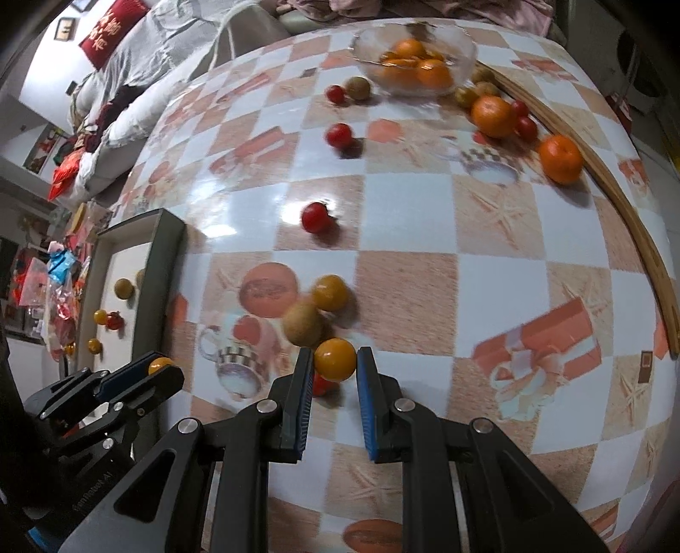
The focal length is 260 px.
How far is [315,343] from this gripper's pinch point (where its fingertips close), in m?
0.04

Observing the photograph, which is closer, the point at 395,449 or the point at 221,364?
the point at 395,449

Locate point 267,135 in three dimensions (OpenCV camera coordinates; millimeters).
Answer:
(-70, -163, 234)

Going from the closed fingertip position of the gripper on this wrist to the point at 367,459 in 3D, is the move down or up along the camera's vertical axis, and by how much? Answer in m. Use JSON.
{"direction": "down", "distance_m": 0.070}

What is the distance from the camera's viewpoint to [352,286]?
0.555 ft

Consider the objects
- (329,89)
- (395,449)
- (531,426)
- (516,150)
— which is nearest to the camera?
(395,449)

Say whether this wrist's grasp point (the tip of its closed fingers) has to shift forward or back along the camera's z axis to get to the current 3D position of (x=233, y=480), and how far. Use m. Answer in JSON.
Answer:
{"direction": "back", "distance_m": 0.082}

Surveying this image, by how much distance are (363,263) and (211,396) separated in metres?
0.16

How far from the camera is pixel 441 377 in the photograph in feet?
0.46

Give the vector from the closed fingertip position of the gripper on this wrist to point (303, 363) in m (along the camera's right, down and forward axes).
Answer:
(-0.014, -0.006, -0.024)

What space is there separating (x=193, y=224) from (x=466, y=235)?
0.812 ft

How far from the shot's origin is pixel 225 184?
23.4 centimetres

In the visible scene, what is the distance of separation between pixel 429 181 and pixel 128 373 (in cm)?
24.7

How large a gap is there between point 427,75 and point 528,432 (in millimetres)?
284

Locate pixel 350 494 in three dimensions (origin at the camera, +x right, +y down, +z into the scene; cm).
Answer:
(1.1, 13.6, 13.5)

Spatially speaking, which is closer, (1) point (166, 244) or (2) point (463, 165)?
(2) point (463, 165)

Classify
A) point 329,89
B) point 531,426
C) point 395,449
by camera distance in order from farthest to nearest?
1. point 329,89
2. point 531,426
3. point 395,449

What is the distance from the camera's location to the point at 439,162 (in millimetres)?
169

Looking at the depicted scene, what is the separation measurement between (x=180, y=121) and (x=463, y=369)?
52.7 cm

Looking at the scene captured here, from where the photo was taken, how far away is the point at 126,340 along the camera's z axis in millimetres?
232

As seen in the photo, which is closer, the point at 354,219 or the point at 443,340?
the point at 443,340

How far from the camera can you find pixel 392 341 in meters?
0.15

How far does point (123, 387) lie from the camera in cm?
12.1

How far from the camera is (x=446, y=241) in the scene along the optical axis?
0.16m

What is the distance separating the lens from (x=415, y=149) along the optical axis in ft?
0.58

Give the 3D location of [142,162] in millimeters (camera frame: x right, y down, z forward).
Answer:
(-355, -237, 344)

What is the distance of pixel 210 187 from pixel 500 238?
0.27 m
